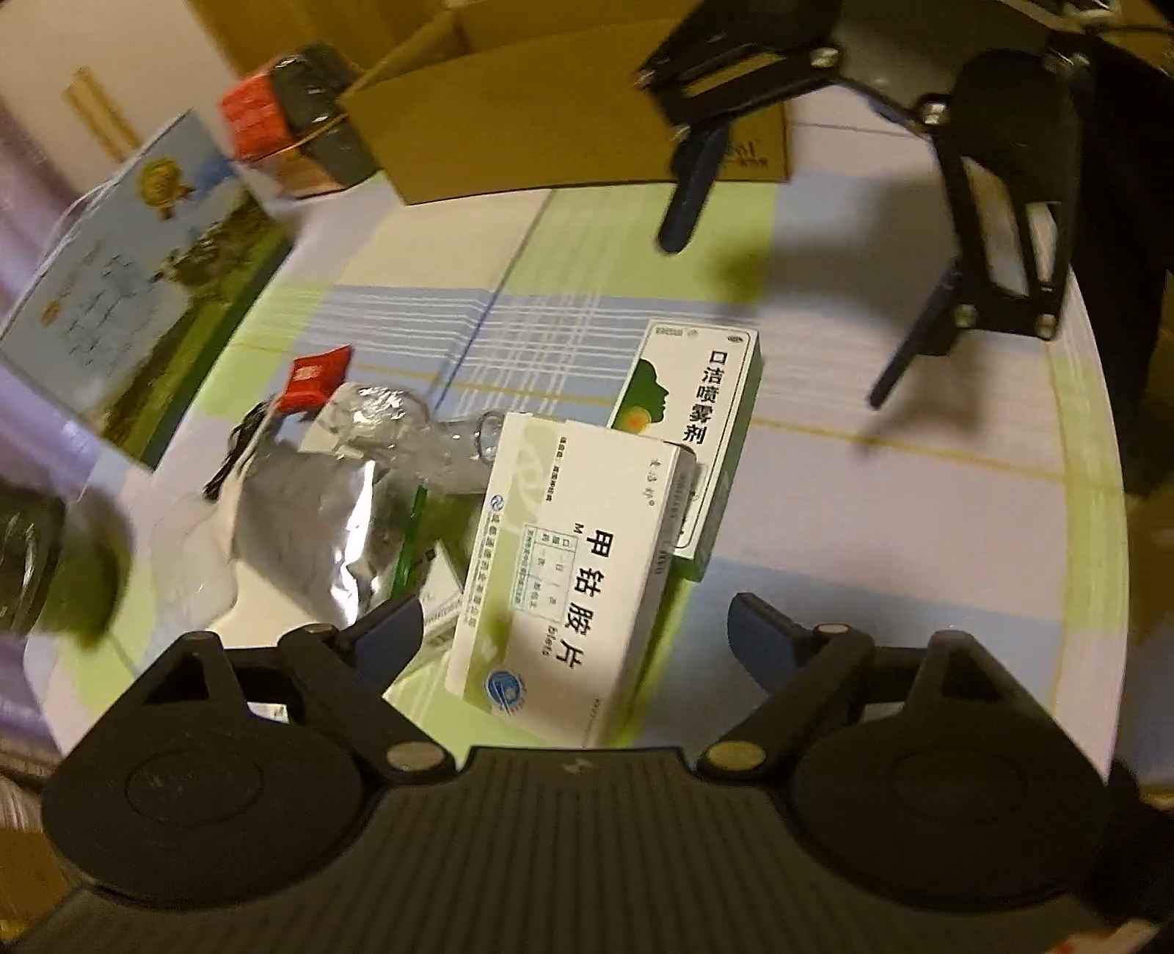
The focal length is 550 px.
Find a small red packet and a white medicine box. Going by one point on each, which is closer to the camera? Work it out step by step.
Small red packet: at (311, 378), depth: about 34.0 cm
White medicine box: at (573, 580), depth: about 19.3 cm
Depths: 19.3 < 34.0
Closer: white medicine box
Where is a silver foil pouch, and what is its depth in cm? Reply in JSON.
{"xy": [315, 527], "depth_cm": 23.3}
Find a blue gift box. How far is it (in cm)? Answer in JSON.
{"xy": [123, 294], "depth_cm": 32.6}
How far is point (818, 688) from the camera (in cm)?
7.5
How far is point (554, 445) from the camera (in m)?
0.20
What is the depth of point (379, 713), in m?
0.07
